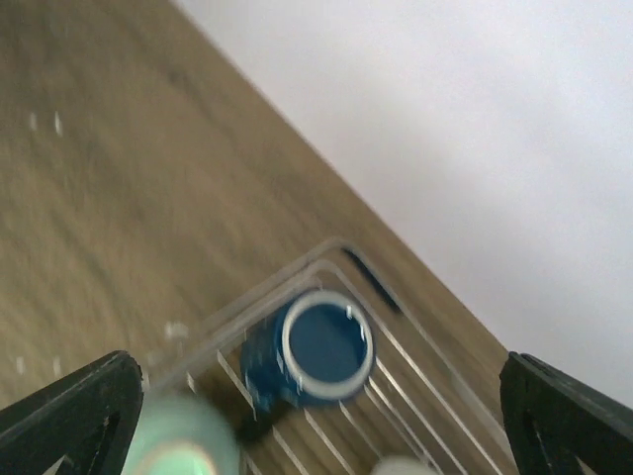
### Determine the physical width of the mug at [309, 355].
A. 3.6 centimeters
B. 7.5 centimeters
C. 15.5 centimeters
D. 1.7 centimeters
B

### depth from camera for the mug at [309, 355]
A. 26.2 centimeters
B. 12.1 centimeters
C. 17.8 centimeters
A

